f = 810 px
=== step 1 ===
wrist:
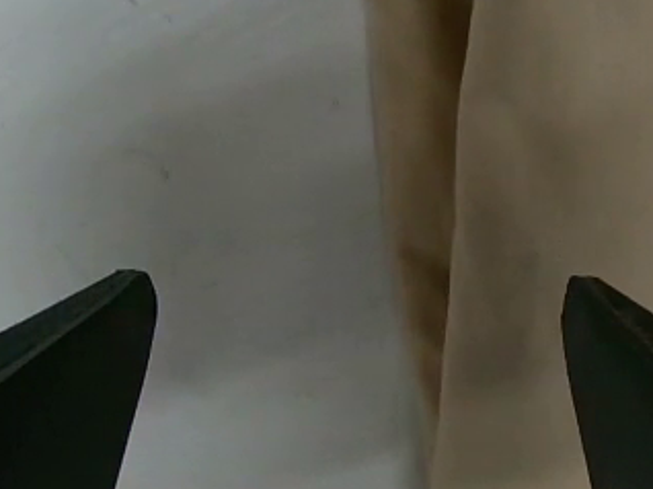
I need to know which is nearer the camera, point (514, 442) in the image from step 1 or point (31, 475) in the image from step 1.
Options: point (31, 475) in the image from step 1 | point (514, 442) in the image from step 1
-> point (31, 475) in the image from step 1
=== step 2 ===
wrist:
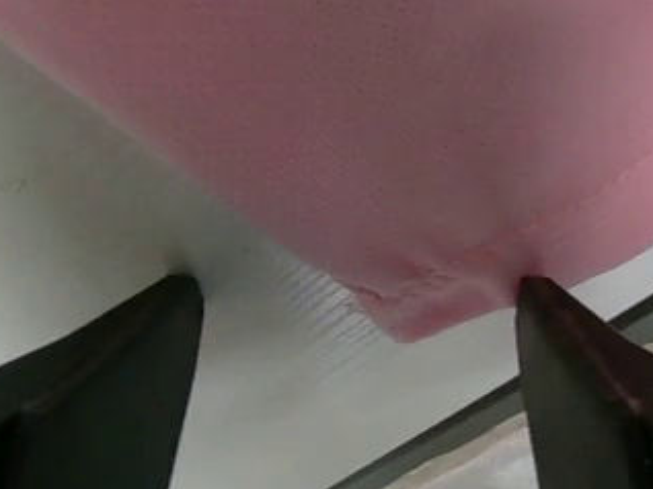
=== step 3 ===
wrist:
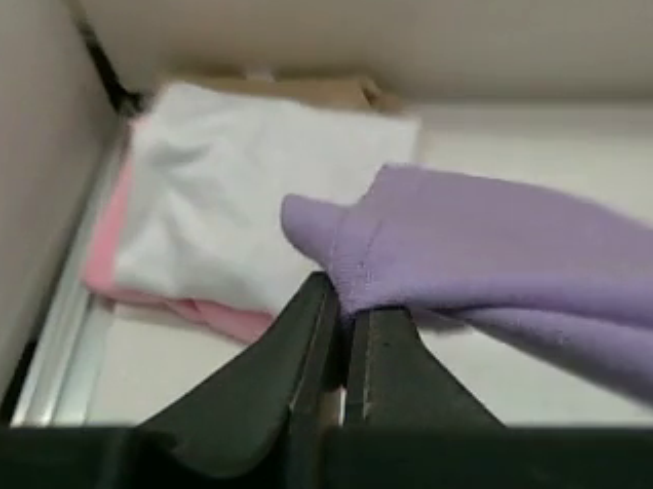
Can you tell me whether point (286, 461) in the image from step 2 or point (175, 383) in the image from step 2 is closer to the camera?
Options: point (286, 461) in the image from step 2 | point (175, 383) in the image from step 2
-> point (175, 383) in the image from step 2
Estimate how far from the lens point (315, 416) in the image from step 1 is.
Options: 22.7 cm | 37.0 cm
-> 22.7 cm
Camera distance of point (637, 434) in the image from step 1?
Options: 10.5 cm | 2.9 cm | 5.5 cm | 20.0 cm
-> 10.5 cm
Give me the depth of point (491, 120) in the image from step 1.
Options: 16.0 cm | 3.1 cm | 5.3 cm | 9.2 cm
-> 16.0 cm
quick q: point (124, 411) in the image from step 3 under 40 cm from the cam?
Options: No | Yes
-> No
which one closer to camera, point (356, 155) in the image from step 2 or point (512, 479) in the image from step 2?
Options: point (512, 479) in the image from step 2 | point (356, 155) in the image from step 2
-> point (356, 155) in the image from step 2
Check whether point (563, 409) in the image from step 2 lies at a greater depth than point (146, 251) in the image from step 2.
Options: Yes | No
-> No
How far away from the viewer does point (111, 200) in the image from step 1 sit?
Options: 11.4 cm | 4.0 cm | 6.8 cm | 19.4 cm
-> 19.4 cm
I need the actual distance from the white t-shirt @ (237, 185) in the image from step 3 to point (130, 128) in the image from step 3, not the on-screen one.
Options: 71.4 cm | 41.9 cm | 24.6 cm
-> 24.6 cm
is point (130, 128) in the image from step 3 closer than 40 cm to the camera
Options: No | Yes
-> No
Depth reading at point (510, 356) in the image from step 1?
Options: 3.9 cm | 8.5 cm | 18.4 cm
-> 18.4 cm
